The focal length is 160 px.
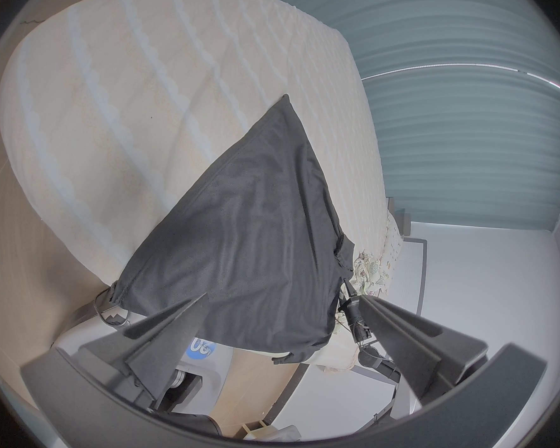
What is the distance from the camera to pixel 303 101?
0.32m

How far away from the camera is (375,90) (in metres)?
0.99

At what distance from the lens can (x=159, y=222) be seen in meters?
0.15

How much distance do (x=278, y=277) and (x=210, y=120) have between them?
271 millimetres

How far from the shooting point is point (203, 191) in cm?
18.2

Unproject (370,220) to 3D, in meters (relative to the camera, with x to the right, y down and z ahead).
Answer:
(0.510, -0.017, 0.854)

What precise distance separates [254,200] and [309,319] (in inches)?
13.97

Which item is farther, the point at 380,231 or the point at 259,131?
the point at 380,231

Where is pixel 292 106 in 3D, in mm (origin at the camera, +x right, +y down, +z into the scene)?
(24, -229, 275)

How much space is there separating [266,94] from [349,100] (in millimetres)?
556

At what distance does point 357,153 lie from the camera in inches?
24.57

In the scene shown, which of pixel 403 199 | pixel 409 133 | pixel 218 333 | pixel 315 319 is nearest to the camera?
pixel 218 333

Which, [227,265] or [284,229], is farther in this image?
[284,229]

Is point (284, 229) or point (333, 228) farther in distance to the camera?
point (333, 228)

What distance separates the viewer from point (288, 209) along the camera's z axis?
0.981ft

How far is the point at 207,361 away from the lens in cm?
35.2

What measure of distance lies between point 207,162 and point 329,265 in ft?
1.36

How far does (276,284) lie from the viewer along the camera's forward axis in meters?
0.29

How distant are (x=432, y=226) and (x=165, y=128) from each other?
7.851ft

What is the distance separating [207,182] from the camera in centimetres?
18.5

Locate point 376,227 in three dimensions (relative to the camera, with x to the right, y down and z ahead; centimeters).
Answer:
(65.3, 2.9, 101.5)

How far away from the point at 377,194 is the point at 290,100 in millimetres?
1001

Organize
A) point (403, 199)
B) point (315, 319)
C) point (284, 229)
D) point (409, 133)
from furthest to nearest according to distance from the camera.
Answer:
point (403, 199), point (409, 133), point (315, 319), point (284, 229)
